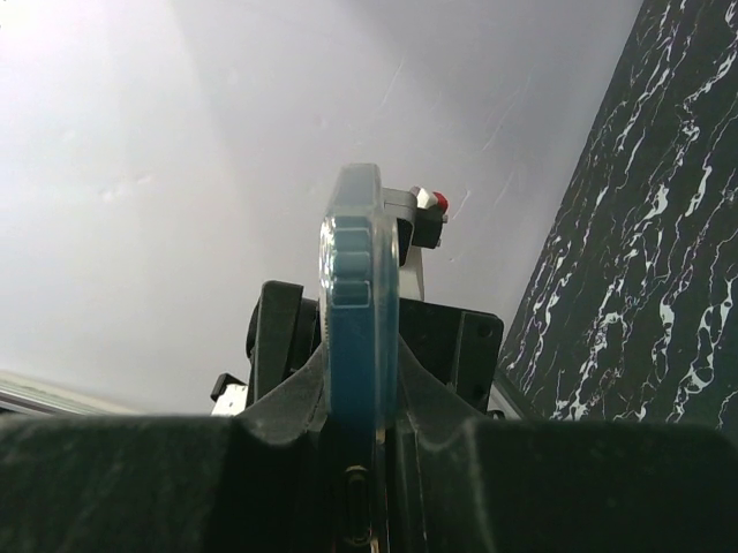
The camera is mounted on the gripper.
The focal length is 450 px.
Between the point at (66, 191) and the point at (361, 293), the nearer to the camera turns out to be the point at (361, 293).
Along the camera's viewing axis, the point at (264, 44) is 28.4 inches out.
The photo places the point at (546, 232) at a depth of 29.8 inches.
